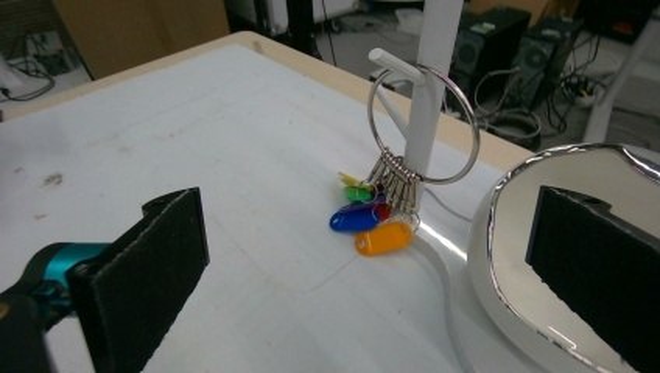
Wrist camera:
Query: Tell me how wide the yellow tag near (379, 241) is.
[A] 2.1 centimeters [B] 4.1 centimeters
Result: [A]
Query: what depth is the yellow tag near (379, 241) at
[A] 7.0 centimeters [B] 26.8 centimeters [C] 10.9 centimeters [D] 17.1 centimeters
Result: [B]
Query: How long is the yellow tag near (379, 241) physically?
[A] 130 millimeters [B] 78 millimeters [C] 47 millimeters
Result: [C]
